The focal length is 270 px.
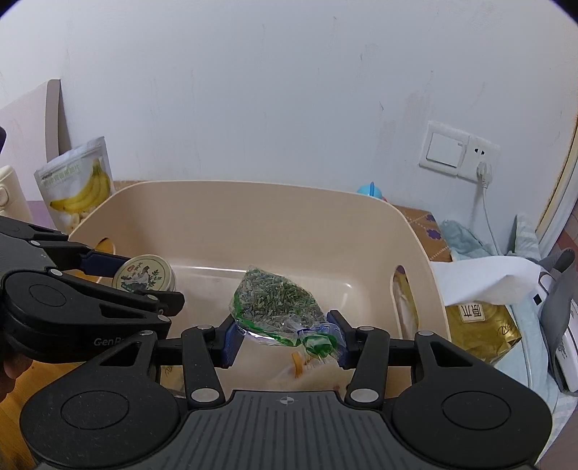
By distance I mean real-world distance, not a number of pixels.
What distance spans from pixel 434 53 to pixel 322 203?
0.347 meters

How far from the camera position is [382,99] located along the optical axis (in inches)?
14.76

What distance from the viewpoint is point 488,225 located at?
48.5 centimetres

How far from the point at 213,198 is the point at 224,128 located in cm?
24.3

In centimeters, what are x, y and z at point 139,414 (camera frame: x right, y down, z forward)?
(-3.3, 3.5, 4.5)

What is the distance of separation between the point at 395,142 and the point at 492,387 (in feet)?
1.498

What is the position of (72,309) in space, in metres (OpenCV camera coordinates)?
(-0.087, 0.023, 0.082)

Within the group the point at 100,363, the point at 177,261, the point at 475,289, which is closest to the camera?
the point at 100,363

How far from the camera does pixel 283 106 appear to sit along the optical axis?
40.7cm

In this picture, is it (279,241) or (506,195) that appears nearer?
(279,241)

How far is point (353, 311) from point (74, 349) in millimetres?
264

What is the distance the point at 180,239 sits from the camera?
304 mm

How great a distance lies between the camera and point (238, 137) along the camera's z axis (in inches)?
17.73

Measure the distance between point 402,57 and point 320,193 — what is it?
11.99 inches

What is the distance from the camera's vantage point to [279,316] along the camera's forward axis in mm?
126

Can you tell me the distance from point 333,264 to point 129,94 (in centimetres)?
49.8

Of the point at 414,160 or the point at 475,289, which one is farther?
the point at 414,160

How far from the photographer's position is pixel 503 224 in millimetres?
478

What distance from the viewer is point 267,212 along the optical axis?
0.277 metres

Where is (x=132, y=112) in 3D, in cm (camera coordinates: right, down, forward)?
(-31.0, -28.4, 42.3)

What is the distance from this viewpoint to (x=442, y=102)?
35.4cm

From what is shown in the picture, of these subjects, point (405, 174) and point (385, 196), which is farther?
point (385, 196)

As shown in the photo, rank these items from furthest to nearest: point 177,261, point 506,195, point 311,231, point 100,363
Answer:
point 506,195
point 177,261
point 311,231
point 100,363
